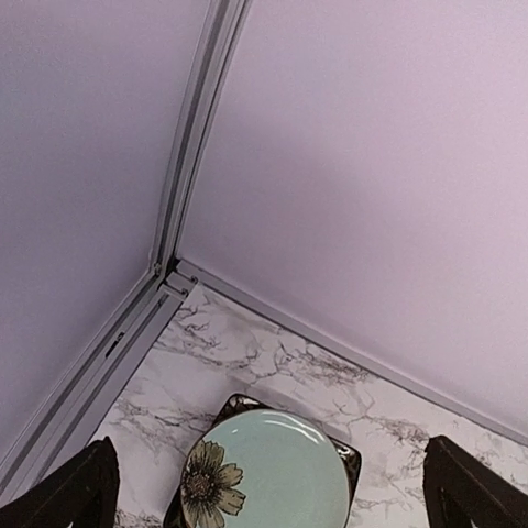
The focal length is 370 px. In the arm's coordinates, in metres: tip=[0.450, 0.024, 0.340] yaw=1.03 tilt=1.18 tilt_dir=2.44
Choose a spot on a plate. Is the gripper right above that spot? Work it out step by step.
Plate: pixel (263, 470)
Where the gripper would land: (166, 517)
Gap right in the picture ≈ 0.105 m
Gap up in the picture ≈ 0.064 m
Picture right, in the arm's axes = (cos(yaw), sin(yaw)) = (cos(1.03), sin(1.03)) = (0.515, 0.857)
Picture up, in the arm's axes = (-sin(yaw), cos(yaw)) = (-0.857, 0.515)
Move = gap right × picture right + gap up × picture up = 0.105 × (0.515, 0.857) + 0.064 × (-0.857, 0.515) = (-0.001, 0.123) m
New position = tip + move = (0.450, 0.024) + (-0.001, 0.123) = (0.449, 0.147) m
Distance to move = √((-0.001)² + 0.123²) = 0.123 m
Lined up (within 0.02 m)? 0.123 ≥ 0.02, so no
